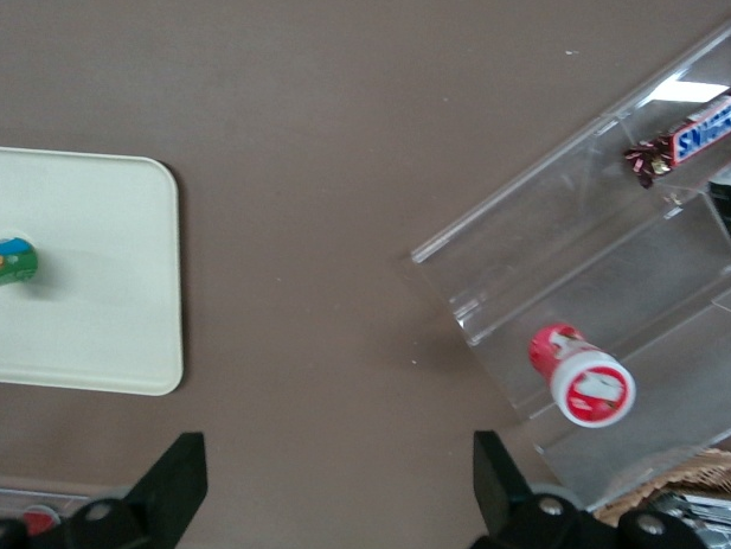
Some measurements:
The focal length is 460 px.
Depth-wise, the spot at pixel column 280, row 313 or the red-lidded bottle at column 582, row 375: which comes first? the red-lidded bottle at column 582, row 375
Along the viewing direction, how far away is the spot at pixel column 440, row 119? Use cm. Roughly is fine. Roughly 44 centimeters.
How far is the red-lidded bottle at column 582, row 375 to the spot at pixel column 654, row 52? Use cm. Roughly is fine. They're about 32 centimeters apart.
Estimate the true distance between the spot at pixel column 514, row 123 and the spot at pixel column 228, row 527. Use cm. Roughly is fine. My estimate is 58 centimeters.
How far would I have to move to get from the spot at pixel column 440, row 119 to the spot at pixel column 258, row 485 in a straight line? Use cm. Roughly is fine. About 47 centimeters, straight-line.
